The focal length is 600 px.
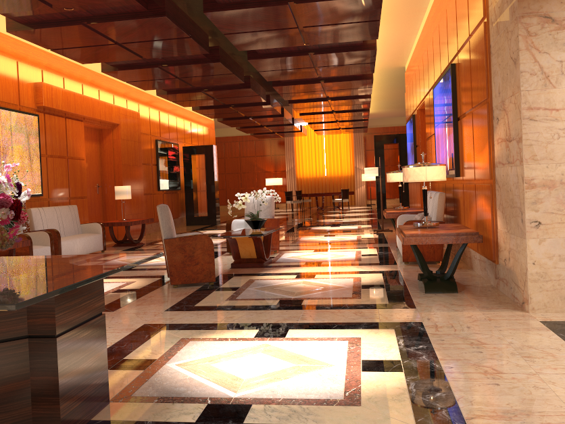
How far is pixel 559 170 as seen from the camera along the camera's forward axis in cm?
486

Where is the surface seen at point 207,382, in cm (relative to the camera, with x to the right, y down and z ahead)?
(-44, 99, 349)

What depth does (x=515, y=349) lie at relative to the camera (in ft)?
12.9

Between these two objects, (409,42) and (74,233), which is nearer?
(74,233)

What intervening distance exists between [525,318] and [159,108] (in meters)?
14.1

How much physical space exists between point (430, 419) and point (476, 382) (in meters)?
0.62

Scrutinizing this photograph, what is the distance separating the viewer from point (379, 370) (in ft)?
11.8

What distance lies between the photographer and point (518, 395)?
3.13 metres

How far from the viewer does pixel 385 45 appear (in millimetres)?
13538

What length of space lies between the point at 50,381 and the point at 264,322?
8.04 feet

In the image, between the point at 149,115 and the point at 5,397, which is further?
the point at 149,115

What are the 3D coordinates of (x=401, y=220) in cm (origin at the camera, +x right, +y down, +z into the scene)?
(190, 14, 962)

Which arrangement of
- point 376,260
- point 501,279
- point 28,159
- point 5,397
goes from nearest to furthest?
point 5,397, point 501,279, point 376,260, point 28,159

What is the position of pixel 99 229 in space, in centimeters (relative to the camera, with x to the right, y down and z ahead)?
(-347, 33, 1125)

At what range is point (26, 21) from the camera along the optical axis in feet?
24.6

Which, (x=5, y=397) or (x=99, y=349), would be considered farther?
(x=99, y=349)

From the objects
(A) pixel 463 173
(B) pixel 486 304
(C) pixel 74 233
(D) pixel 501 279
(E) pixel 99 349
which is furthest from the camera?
(C) pixel 74 233

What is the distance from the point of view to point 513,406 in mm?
2974

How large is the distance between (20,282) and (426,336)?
2.84 metres

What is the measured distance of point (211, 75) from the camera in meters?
11.3

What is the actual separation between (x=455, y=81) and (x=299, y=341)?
4.72m

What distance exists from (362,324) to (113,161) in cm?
1042

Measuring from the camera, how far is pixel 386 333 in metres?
4.48
